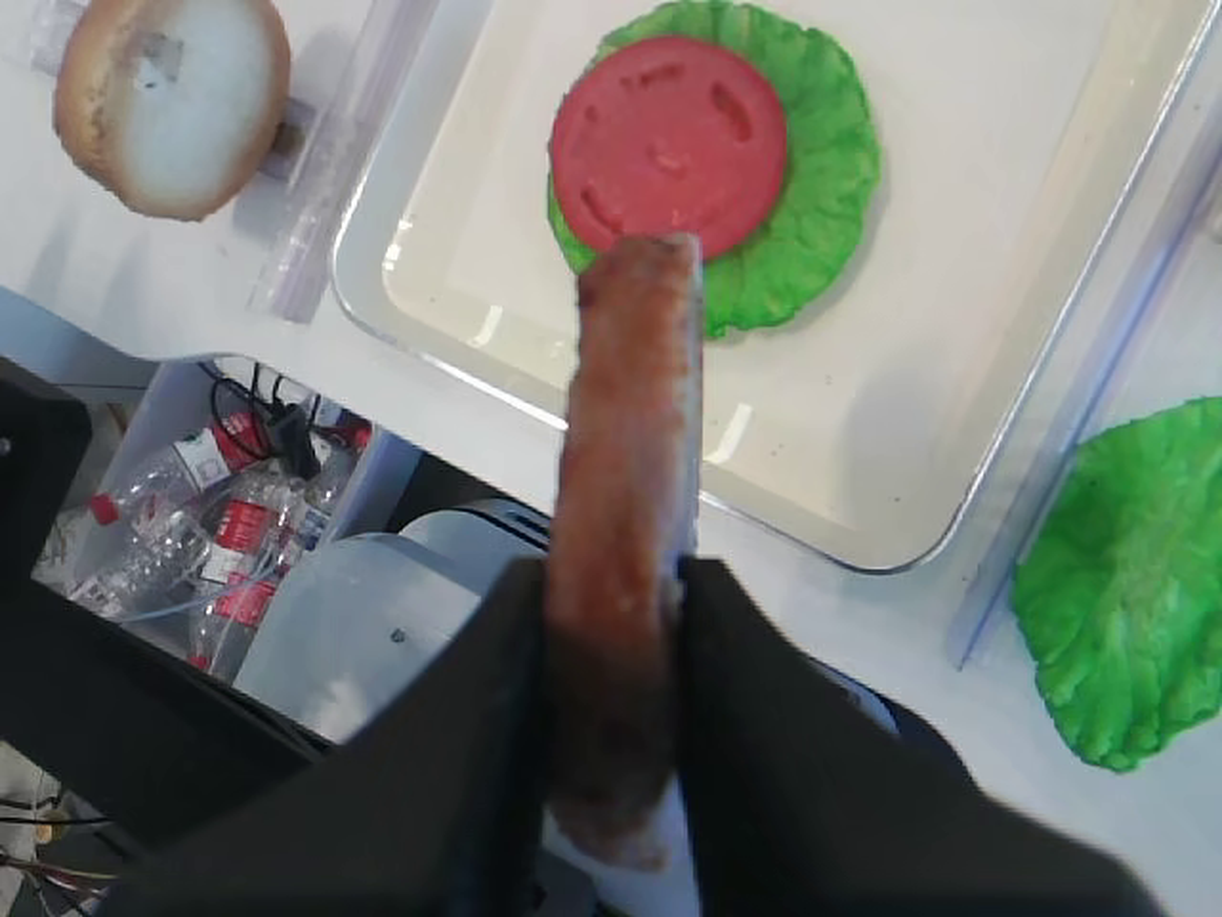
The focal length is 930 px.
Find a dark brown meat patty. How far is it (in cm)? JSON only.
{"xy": [629, 383], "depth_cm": 10.5}
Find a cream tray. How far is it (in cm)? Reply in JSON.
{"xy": [860, 430], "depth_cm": 34.4}
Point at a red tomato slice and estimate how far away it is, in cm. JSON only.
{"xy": [669, 144], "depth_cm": 32.9}
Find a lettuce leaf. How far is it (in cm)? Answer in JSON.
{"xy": [812, 211], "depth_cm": 32.5}
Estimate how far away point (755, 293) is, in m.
0.329
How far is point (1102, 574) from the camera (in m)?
0.308
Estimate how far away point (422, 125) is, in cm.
37.3
